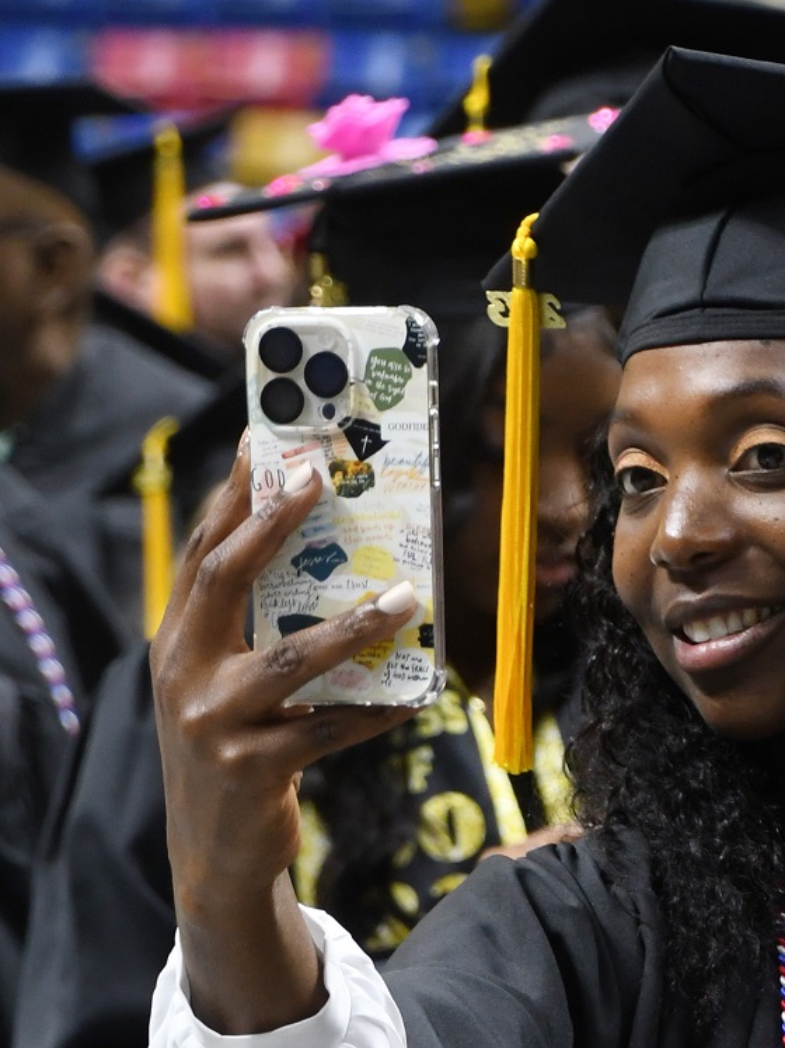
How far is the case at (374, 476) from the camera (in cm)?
446.0
